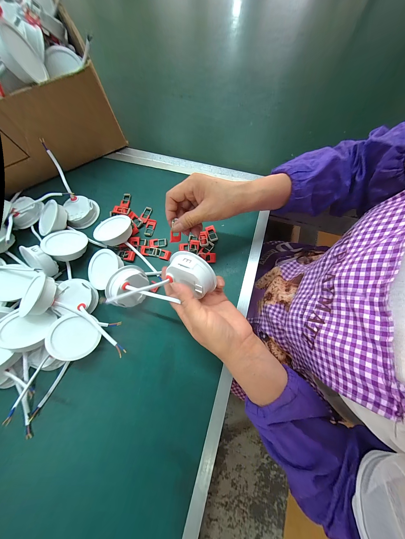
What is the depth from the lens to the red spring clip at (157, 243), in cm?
36.6
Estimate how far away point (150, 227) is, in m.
0.373
